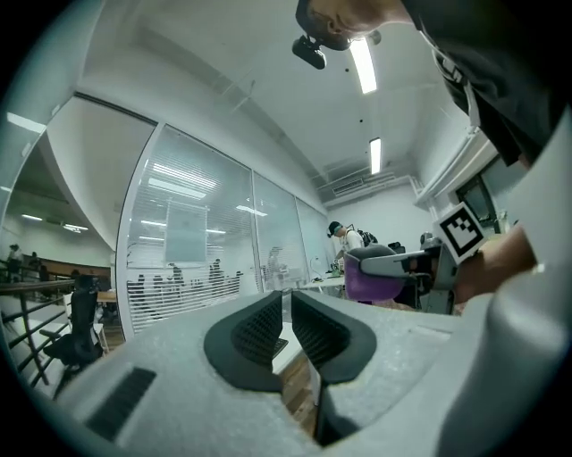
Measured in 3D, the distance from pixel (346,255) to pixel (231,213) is 3.8 ft.
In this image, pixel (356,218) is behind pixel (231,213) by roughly 8.8 ft.
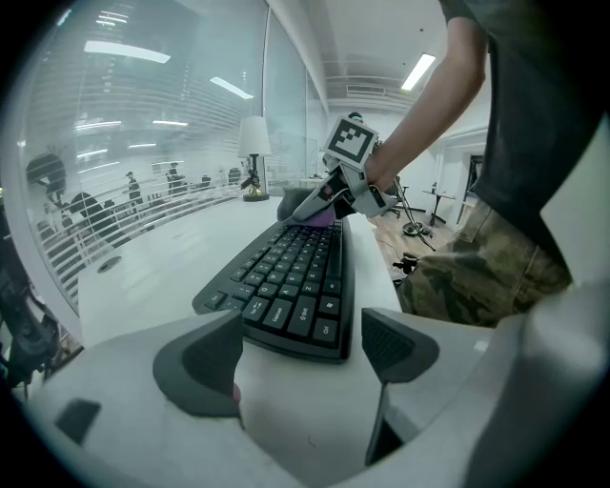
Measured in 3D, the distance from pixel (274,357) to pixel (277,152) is 4.1 ft.
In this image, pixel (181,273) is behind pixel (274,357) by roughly 0.3 ft.
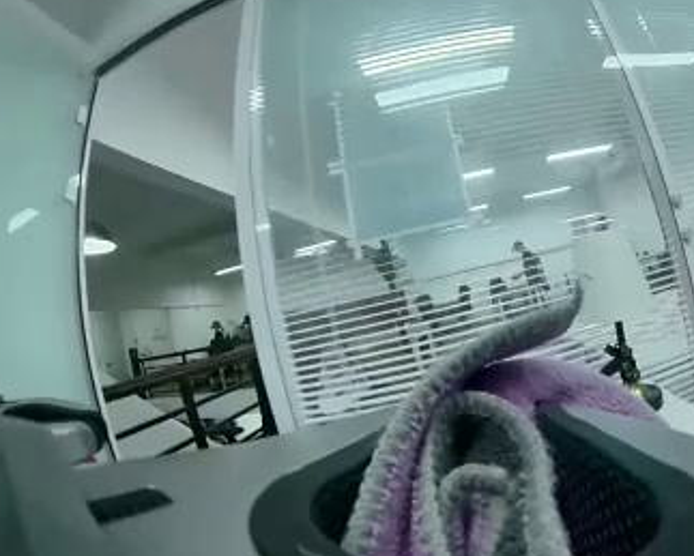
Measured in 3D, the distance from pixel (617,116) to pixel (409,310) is 2.5 ft.
